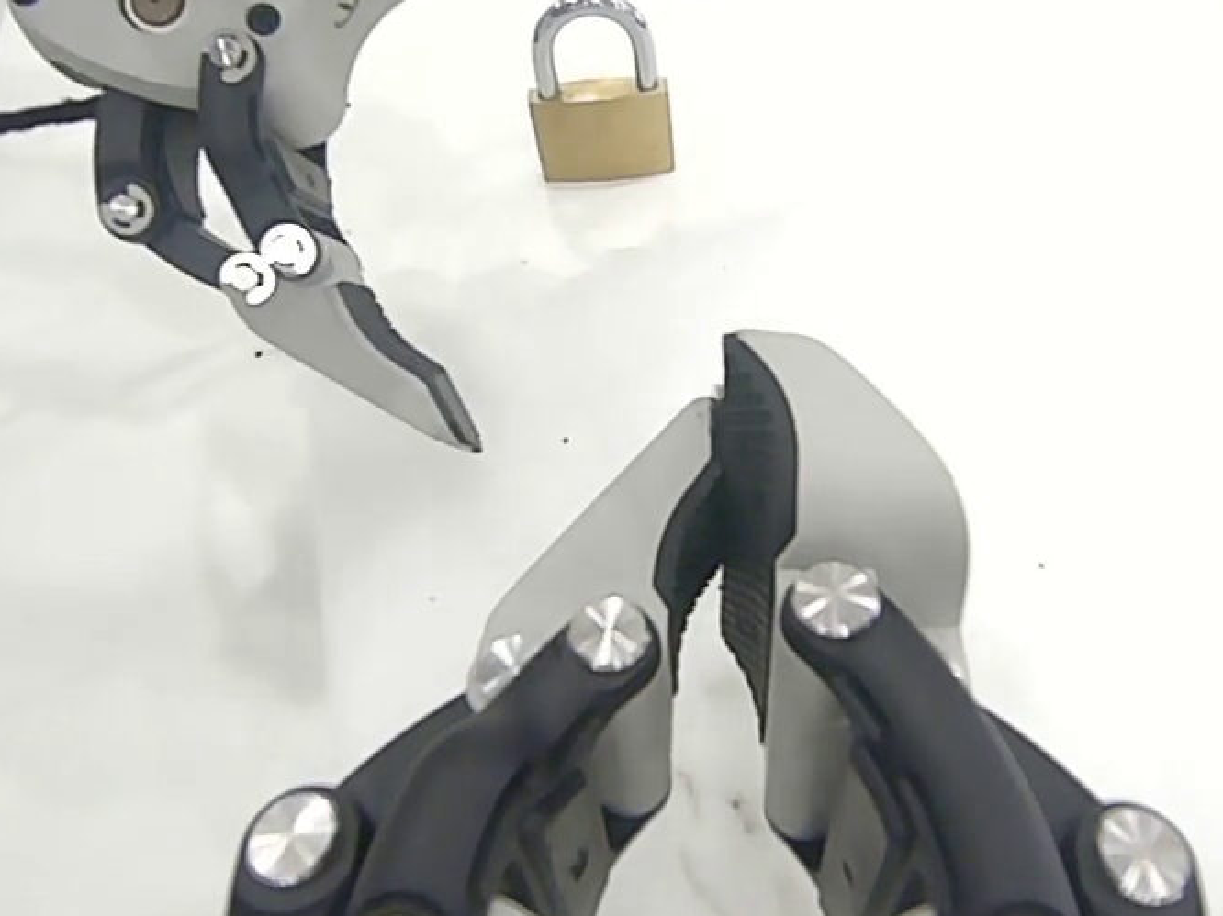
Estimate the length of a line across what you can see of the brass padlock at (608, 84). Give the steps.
True size ≈ 4.2 cm
Endpoints: (532, 92), (662, 80)
Size in pixels = √((662 − 532)² + (92 − 80)²) = 131 px
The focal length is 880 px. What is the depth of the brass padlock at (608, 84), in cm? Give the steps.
Depth = focal length × true size / size in pixels = 880 × 4.2 / 131 = 28.2 cm
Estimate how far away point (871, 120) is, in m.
0.314
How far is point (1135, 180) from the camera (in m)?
0.288
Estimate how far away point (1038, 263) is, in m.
0.269
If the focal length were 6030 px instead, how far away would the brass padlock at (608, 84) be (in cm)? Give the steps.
Depth = focal length × true size / size in pixels = 6030 × 4.2 / 131 = 193.3 cm
